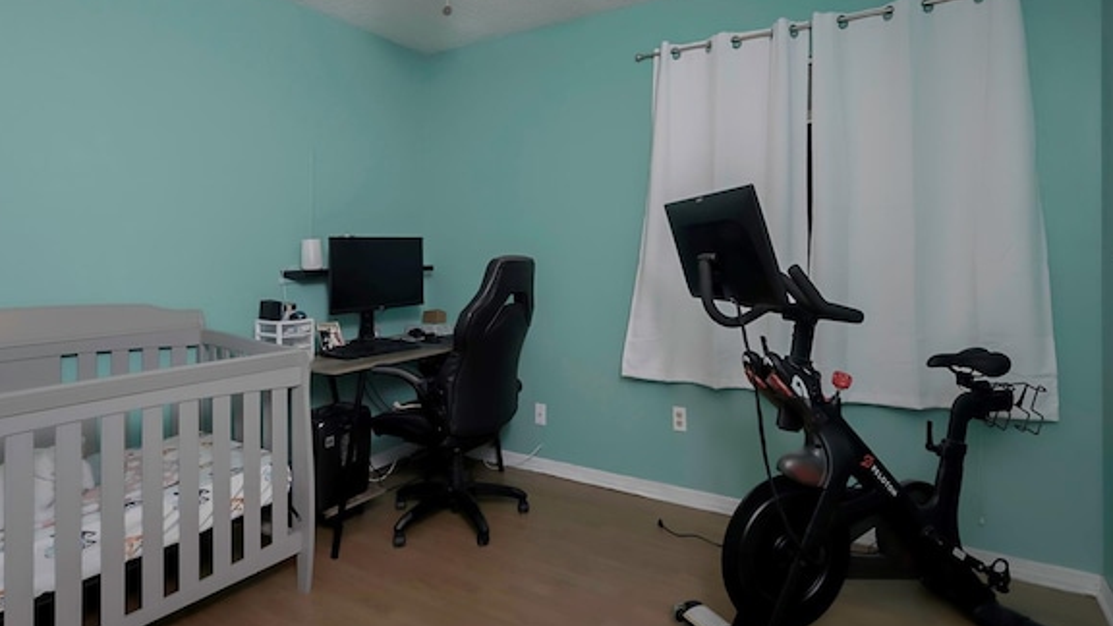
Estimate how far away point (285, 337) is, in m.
2.479
